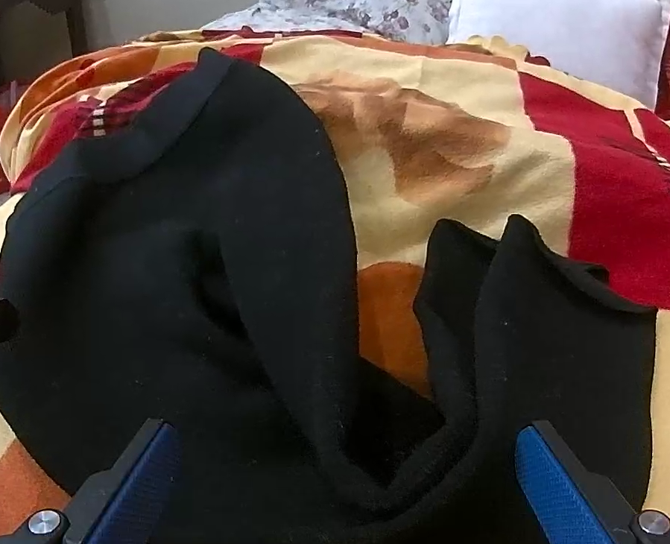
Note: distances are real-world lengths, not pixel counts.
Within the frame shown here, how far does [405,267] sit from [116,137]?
253mm

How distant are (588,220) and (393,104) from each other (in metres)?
0.15

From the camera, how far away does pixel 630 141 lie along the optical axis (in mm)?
362

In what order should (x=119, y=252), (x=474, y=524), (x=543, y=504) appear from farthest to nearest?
(x=119, y=252) → (x=474, y=524) → (x=543, y=504)

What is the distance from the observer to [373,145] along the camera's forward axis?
286 millimetres

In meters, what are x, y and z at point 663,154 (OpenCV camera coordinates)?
(0.312, -0.118, 0.347)

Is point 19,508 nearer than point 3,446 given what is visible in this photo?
Yes

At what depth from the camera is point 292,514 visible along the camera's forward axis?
14.6 cm

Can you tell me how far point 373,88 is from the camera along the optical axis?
37.4cm

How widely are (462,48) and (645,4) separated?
380 mm

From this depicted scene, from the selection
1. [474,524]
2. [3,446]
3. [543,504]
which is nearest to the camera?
[543,504]

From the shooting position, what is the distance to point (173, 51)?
0.57m

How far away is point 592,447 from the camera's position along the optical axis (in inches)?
6.48

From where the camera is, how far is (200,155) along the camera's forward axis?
317 mm

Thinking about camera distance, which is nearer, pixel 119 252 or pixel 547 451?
pixel 547 451

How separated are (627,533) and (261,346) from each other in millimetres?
151

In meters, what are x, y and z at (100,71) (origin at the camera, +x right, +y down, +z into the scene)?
(-0.321, -0.281, 0.532)

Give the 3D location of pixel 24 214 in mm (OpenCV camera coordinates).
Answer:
(-213, -43, 263)

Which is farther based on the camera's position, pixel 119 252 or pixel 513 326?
pixel 119 252

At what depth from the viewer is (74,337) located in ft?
0.68

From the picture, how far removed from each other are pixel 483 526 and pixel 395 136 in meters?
0.23

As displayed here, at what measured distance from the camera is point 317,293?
18.5 cm

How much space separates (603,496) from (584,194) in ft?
0.73
